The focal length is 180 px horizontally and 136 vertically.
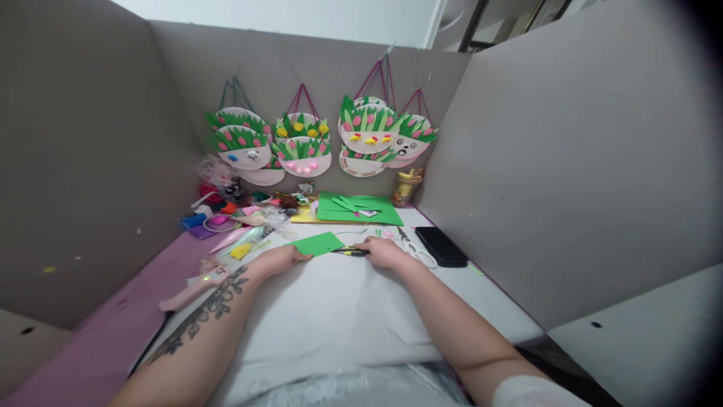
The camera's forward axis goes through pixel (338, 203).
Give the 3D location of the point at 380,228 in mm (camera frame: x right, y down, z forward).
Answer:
(135, 109, 576)

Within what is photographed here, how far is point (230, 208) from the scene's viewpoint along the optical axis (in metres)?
0.582

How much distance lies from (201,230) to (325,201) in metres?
0.392

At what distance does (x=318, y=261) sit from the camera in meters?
0.438

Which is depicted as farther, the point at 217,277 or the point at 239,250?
the point at 239,250

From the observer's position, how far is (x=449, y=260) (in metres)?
0.458

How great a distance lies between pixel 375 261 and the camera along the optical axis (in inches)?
14.95

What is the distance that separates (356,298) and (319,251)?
16.9 centimetres

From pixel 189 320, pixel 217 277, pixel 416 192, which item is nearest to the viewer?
pixel 189 320

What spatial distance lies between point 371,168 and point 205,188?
54.7 cm

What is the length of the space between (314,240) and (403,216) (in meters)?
0.364

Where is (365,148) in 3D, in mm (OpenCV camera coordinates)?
(85, -231, 562)

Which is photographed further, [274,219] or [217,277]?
[274,219]

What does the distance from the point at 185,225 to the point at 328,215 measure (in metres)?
0.407

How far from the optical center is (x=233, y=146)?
1.818 feet

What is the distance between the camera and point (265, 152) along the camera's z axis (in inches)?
21.83

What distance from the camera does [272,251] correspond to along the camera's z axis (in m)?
0.376

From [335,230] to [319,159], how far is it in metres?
0.312

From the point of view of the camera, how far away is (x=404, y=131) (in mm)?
570

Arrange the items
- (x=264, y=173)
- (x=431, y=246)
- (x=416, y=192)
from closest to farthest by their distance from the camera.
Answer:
(x=431, y=246) < (x=264, y=173) < (x=416, y=192)

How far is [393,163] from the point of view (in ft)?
2.074

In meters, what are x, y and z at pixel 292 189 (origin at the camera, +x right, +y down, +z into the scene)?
(-0.181, -0.073, 0.701)

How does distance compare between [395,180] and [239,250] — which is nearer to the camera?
[239,250]
